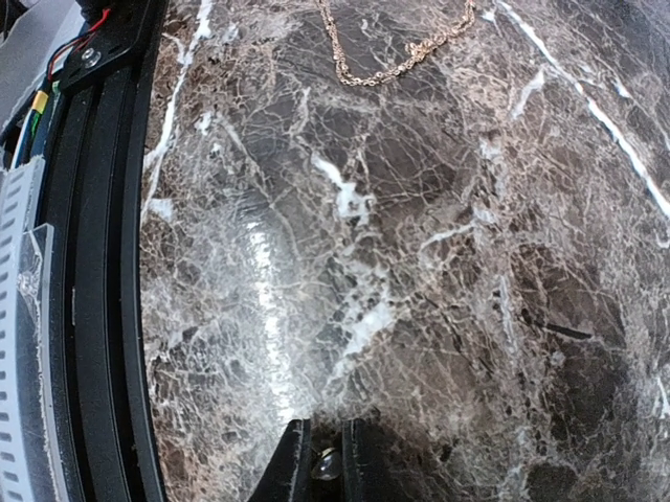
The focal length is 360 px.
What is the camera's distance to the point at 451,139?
0.388 ft

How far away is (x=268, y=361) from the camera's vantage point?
0.108 metres

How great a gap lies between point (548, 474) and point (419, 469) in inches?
1.65

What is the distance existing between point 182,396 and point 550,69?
0.194 meters

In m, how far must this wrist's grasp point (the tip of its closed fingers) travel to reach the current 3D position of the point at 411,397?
0.027

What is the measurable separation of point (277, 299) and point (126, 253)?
0.229 ft

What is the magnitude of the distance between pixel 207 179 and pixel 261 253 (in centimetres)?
4.0

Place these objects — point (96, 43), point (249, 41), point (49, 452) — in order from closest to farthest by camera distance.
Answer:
point (49, 452) → point (249, 41) → point (96, 43)

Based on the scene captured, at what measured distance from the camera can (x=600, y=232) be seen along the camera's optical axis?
0.098 m

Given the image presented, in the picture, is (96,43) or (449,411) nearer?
(449,411)

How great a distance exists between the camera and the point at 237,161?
132 millimetres

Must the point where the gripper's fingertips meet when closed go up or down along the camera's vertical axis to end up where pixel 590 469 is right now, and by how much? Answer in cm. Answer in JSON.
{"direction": "down", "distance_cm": 1.7}

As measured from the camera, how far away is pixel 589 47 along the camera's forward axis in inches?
4.68

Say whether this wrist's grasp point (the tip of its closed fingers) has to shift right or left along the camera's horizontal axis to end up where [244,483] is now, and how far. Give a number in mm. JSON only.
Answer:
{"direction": "left", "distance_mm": 27}

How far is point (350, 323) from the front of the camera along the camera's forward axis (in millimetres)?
107

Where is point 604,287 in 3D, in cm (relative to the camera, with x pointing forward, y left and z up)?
(9.3, -9.2, -1.2)

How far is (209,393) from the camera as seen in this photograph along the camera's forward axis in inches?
4.28

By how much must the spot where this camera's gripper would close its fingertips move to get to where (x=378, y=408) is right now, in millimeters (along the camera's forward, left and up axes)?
(4, -15, 6)

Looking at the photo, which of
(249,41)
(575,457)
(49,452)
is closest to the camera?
(575,457)

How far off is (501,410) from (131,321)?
5.18 inches

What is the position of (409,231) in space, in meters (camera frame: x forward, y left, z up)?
(0.112, -0.027, 0.006)

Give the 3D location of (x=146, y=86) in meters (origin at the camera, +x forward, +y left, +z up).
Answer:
(0.161, 0.095, 0.088)

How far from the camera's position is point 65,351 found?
12.5cm

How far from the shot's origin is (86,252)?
0.445ft

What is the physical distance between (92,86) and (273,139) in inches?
5.68

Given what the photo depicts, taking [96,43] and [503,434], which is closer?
[503,434]

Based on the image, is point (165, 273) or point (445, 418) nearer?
point (445, 418)
